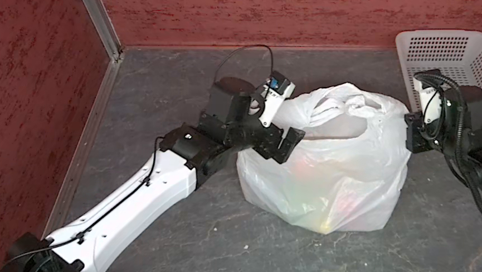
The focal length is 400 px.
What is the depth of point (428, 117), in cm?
71.9
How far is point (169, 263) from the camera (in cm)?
84.0
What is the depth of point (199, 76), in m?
1.175
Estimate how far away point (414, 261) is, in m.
0.848
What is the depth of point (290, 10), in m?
1.158
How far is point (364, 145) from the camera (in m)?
0.872
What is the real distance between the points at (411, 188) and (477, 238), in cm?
17.0
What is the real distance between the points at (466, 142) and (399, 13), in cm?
63.5
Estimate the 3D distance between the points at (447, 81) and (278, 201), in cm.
42.3
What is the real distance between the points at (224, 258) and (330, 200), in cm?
25.4
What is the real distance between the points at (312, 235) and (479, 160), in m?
0.431
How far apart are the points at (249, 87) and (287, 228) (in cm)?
40.7
